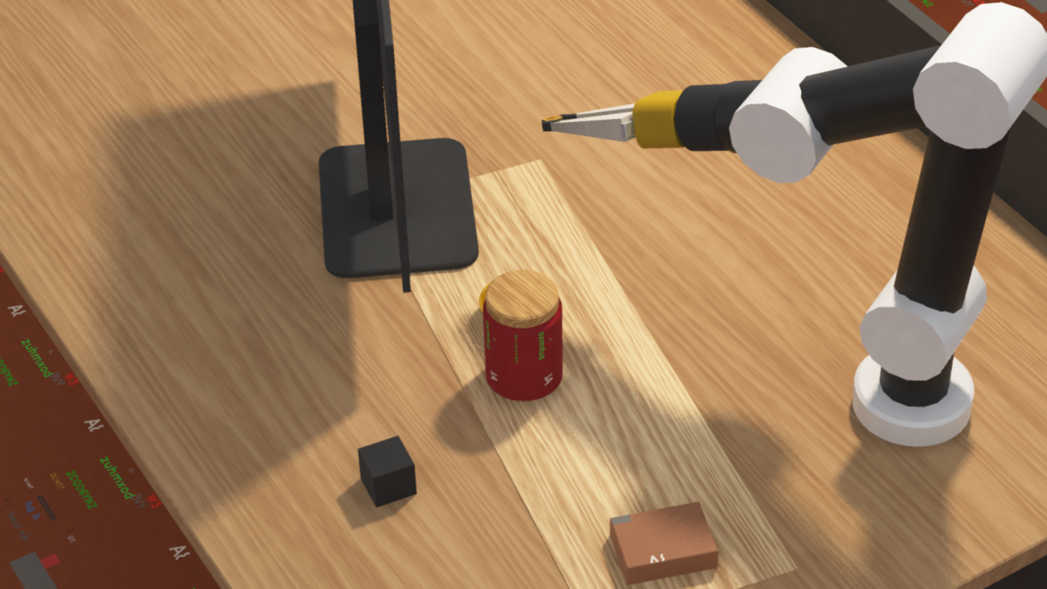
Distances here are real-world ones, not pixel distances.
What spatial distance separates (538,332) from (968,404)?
1.446ft

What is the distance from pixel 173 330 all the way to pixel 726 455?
0.61 m

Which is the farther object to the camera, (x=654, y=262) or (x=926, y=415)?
(x=654, y=262)

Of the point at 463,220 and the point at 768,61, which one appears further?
the point at 768,61

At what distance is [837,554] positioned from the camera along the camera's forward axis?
2280 mm

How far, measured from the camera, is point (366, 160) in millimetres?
2572

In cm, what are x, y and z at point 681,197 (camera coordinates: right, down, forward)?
(17.9, -11.0, 266.8)

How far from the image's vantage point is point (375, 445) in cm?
233.8

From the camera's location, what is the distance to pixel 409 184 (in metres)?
2.68

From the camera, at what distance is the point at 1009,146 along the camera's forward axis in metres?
2.60

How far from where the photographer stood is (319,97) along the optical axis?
2.81 m

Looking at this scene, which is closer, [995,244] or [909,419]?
[909,419]

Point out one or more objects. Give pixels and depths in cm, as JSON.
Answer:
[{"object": "jar", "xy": [523, 335], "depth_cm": 236.5}, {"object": "monitor", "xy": [369, 187], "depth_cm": 259.9}]

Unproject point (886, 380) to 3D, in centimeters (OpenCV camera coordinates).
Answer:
(36.6, 8.7, 237.6)

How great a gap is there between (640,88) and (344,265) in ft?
1.52

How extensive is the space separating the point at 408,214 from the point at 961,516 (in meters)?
0.71

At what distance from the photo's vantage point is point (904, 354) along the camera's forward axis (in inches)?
90.94

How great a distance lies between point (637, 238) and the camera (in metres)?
2.62
